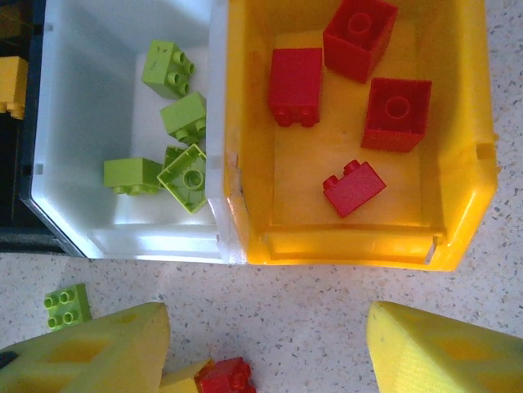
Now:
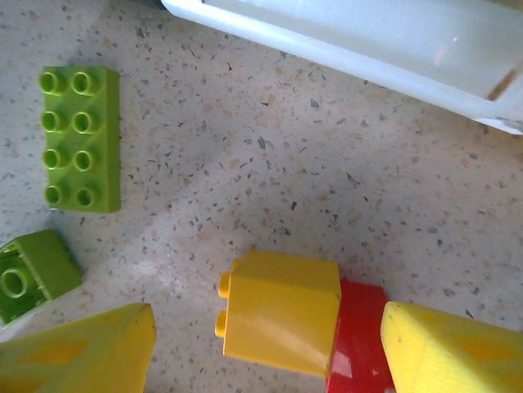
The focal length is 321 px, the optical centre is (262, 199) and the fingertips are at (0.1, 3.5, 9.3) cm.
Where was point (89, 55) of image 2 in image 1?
[68, 279]
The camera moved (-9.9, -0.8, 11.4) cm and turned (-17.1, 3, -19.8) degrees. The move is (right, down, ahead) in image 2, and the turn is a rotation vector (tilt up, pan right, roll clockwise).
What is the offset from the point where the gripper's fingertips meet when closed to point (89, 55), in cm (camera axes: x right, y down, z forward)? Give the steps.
Same point in image 1: (68, 279)
Lens distortion: small
With the camera's turn undone = (68, 279) rotated by (17.1, -3, 19.8) degrees = (44, 109)
Parallax in y = 109 - 55 = 54 px
Pixels from centre = 109 - 199 = -90 px
Depth = (focal length × move down - pixels from centre × move ahead) / parallax = (321 × (-0.8) - (-90) × 11.4) / 54 = (-256.8 - (-1026)) / 54 = 769.2 / 54 = 14.2 cm
Right of the camera = (x - centre x) × depth / focal length = (89 - 262) × 14.2 / 321 = -7.7 cm
Down from the camera = (y - centre y) × depth / focal length = (55 - 199) × 14.2 / 321 = -6.4 cm
From the fingertips = (right, down, depth) - fingertips = (-7.7, -6.4, 14.2) - (0.1, 3.5, 9.3) = (-7.8, -9.9, 4.9) cm
Between the fingers? no
